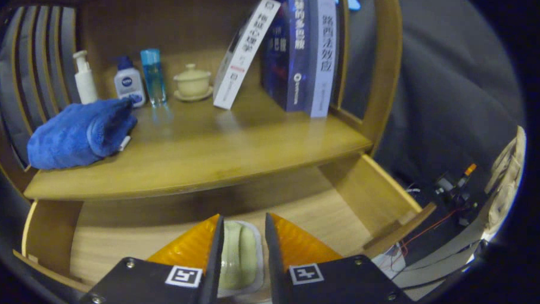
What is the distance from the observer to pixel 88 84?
0.246 m

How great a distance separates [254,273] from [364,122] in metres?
0.282

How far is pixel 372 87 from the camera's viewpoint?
0.243 meters

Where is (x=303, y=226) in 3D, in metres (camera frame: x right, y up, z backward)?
(0.051, -0.123, -0.262)

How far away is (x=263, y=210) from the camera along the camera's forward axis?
28.2 cm

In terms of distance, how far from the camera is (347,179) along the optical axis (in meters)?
0.300

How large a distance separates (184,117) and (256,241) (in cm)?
25.7

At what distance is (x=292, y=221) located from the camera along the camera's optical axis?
26.9cm

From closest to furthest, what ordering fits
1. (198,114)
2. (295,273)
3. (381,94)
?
1. (295,273)
2. (381,94)
3. (198,114)

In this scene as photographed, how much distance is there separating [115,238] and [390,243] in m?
0.379

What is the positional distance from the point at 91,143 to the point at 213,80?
1.146 feet

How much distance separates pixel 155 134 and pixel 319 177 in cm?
29.4

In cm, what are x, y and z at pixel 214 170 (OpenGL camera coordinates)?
(-6.0, -2.4, -20.5)

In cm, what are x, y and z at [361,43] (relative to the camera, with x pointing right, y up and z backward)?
(39.0, 48.7, -61.1)

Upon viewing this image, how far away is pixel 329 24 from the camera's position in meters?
0.231

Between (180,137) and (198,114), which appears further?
(198,114)

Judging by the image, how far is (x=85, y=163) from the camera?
0.177m

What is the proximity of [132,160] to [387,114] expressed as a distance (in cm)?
35.0

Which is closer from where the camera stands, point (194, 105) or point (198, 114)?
point (198, 114)

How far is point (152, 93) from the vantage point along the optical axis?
1.115 ft

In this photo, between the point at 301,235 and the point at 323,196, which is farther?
the point at 323,196

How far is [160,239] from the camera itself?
0.706 ft

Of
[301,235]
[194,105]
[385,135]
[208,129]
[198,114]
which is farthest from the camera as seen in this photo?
[385,135]
